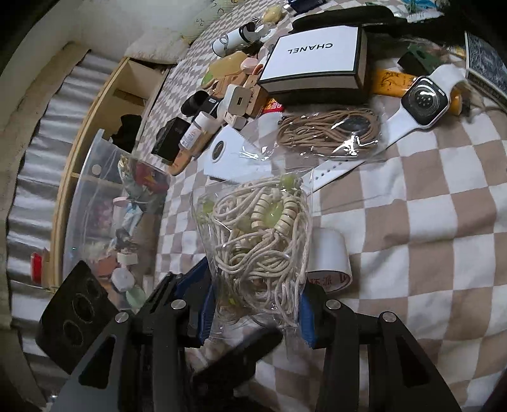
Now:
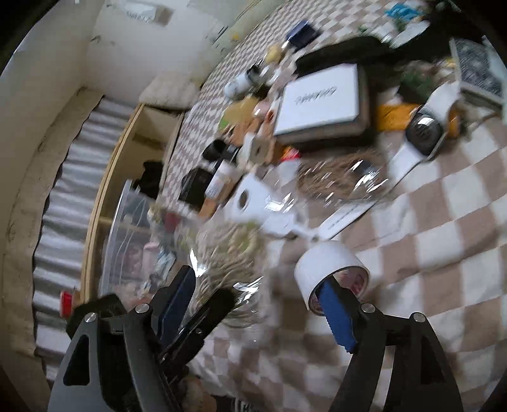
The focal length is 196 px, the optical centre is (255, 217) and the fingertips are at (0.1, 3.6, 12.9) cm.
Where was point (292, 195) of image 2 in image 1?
[269, 147]
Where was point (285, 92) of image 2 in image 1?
[276, 44]
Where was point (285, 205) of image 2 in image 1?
[260, 157]
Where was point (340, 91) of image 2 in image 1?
[336, 47]
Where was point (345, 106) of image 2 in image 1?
[340, 60]
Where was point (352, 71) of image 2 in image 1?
[353, 31]
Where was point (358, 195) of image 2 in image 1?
[344, 152]
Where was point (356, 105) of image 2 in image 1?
[353, 62]
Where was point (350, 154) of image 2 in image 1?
[339, 110]
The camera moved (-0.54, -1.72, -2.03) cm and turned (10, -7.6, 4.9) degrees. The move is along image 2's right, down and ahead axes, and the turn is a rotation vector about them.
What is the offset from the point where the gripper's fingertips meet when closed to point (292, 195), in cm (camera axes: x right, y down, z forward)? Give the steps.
Match in image 1: (269, 147)
Lens distortion: too large to triangulate
Depth ≈ 24.9 cm
Right of the camera = (x - centre x) · depth / focal length = (292 - 255) · 24.9 / 196 = 4.7 cm
Down from the camera = (y - centre y) · depth / focal length = (195 - 217) · 24.9 / 196 = -2.8 cm
Offset = (right, down, depth) - fingertips = (4.7, -2.8, 24.9) - (0.1, 3.6, 12.9) = (4.6, -6.4, 12.0) cm
Between the fingers? no
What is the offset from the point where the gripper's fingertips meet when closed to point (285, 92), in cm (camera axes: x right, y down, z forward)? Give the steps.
Match in image 1: (276, 44)
Lens distortion: too large to triangulate
Depth ≈ 22.3 cm
Right of the camera ≈ 4.0 cm
Down from the camera ≈ -16.9 cm
Offset = (right, down, depth) - fingertips = (4.0, -16.9, 22.3) - (0.1, 3.6, 12.9) = (3.9, -20.5, 9.4) cm
Between the fingers? no
